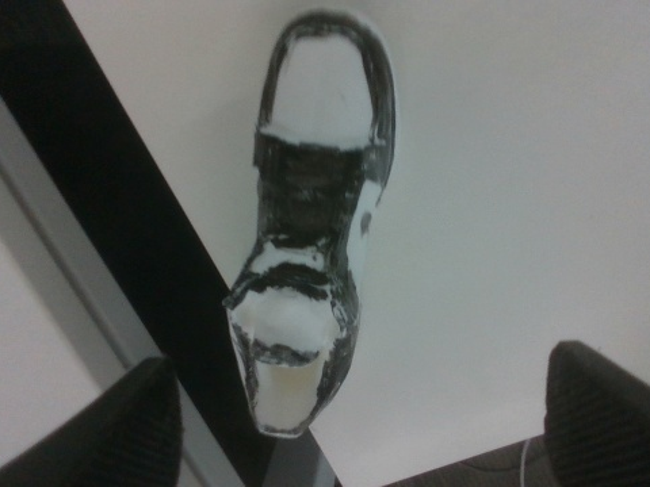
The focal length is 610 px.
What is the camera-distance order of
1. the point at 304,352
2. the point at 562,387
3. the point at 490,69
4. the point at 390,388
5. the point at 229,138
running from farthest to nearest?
the point at 390,388, the point at 229,138, the point at 490,69, the point at 304,352, the point at 562,387

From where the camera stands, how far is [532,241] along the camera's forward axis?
25.7 centimetres

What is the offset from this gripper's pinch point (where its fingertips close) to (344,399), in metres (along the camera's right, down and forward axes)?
(0.002, 0.046, 0.185)

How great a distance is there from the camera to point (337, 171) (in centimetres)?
21.0

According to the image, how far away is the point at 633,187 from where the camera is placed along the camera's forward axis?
0.24 m

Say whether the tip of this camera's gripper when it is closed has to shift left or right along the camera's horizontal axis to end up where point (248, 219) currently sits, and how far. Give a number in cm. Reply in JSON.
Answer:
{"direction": "left", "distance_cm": 4.2}

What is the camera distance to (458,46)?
230 millimetres

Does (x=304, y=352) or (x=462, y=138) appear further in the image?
(x=462, y=138)

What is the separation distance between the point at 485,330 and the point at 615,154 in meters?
0.09

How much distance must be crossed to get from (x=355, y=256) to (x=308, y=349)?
0.139ft

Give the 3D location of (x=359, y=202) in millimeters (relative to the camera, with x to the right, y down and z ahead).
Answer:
(12, -15, 217)

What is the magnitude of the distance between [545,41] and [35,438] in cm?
29.6

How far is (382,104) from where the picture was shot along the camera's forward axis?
216mm

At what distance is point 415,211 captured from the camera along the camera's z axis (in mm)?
260

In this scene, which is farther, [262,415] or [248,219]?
[248,219]

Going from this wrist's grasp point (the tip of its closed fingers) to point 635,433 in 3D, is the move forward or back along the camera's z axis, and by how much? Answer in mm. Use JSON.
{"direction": "back", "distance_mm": 35}

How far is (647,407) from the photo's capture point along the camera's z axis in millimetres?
88

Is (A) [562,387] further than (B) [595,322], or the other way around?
(B) [595,322]

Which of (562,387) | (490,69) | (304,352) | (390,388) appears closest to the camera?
(562,387)

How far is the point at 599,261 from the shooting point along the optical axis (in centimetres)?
25.5

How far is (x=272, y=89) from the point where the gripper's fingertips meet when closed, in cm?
12.8

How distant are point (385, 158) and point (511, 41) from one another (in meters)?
0.06

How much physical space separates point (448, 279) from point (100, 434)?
0.20 m

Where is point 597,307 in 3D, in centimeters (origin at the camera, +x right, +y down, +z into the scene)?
(11.7, 2.8, 26.1)

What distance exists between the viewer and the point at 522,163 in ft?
0.80

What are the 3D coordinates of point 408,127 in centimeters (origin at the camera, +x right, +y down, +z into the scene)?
(3.3, -4.6, 24.3)

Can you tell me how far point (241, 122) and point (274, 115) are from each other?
4.7 centimetres
